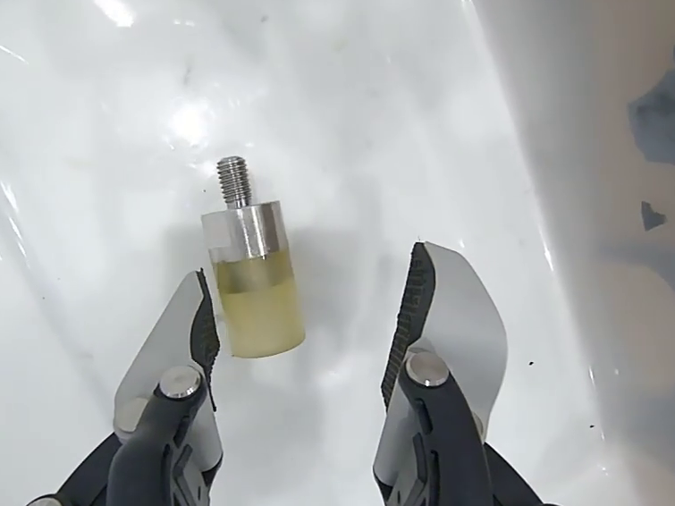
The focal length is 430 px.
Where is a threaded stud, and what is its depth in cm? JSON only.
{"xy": [254, 284], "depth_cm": 12.3}
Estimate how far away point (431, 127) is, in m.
0.146
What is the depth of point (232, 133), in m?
0.141
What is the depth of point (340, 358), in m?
0.159
